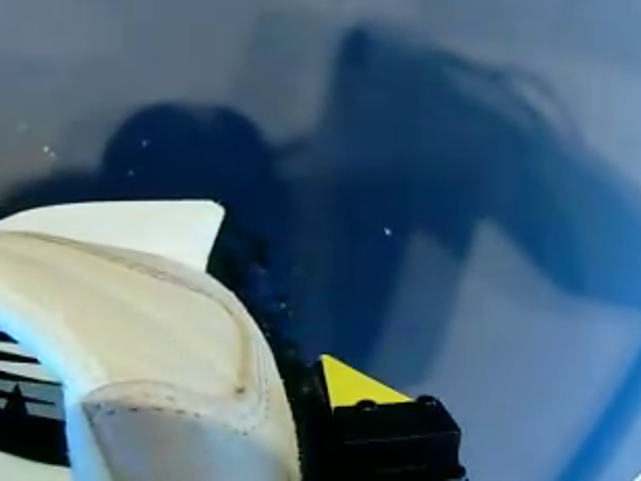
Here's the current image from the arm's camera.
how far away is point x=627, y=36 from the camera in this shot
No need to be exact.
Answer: 29cm
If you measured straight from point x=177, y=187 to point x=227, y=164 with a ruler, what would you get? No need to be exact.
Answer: 2cm
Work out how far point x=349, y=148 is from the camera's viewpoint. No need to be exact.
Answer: 19cm
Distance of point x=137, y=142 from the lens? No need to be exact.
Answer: 16cm
